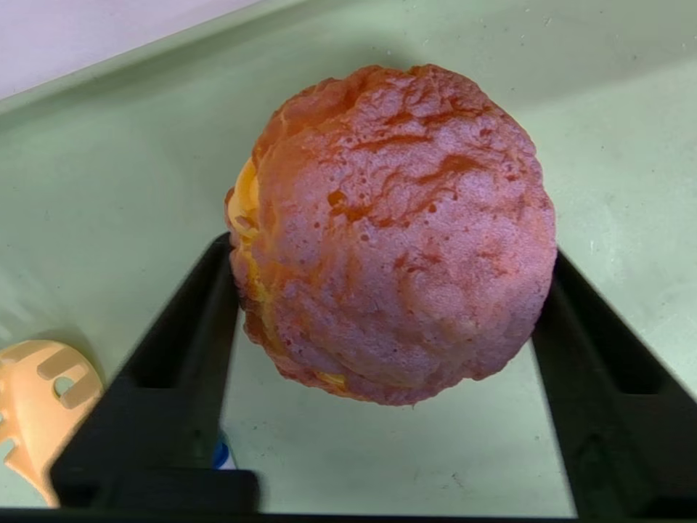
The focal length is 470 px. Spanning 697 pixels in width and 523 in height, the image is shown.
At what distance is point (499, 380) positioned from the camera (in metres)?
0.15

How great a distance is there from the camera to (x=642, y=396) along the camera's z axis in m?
0.07

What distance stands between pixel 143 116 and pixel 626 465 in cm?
13.5

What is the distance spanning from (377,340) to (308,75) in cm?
7.8

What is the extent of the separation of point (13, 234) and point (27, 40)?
57 millimetres

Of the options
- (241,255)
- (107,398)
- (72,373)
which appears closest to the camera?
(107,398)

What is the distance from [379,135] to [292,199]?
1.9 cm

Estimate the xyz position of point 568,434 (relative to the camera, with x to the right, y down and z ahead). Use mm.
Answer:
(41, 32, 87)

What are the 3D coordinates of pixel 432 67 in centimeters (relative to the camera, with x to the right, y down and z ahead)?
(1.6, -3.7, 9.0)

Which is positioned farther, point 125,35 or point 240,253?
point 125,35

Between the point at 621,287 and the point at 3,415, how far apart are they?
0.643 ft

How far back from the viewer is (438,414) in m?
0.15

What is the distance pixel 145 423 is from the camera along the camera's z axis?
6.9 centimetres

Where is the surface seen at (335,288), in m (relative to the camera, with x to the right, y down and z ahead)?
(-0.002, 0.005, 0.080)

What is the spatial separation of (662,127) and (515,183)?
7.0 centimetres

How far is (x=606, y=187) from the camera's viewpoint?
0.423 ft

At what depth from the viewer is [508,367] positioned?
146mm

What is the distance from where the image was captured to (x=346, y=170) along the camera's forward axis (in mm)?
79

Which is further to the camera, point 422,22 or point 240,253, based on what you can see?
point 422,22

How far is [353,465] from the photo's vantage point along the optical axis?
0.16 metres

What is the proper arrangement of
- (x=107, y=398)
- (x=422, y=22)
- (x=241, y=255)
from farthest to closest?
(x=422, y=22)
(x=241, y=255)
(x=107, y=398)

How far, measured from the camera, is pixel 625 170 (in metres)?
0.13

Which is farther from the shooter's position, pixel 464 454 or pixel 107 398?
pixel 464 454
